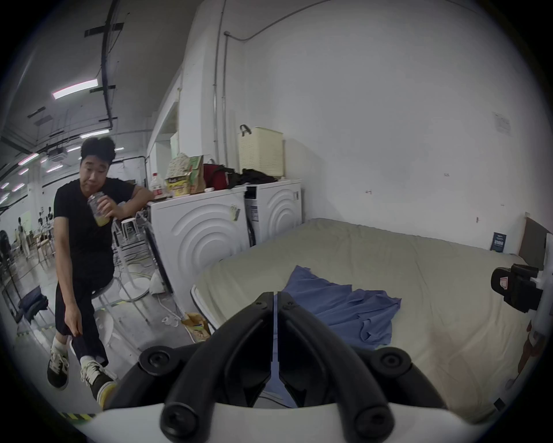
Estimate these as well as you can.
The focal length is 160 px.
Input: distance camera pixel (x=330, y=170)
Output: Maybe 1.370 m.
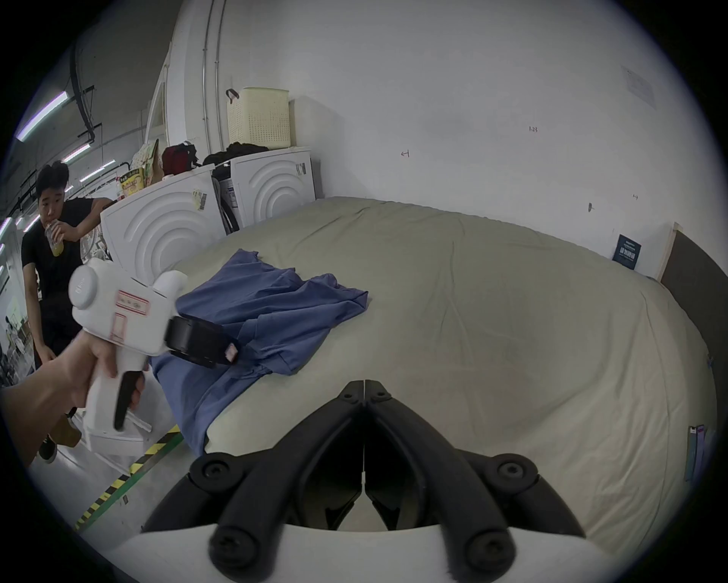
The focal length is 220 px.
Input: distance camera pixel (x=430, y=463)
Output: Maybe 0.049 m.
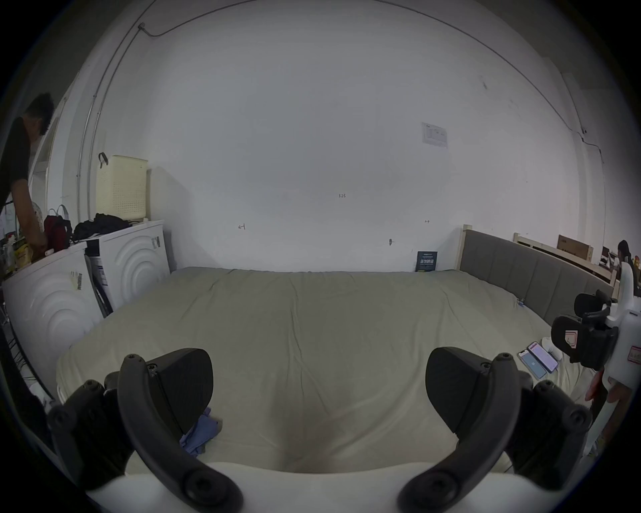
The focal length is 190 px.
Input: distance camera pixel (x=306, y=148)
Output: Maybe 1.047 m.
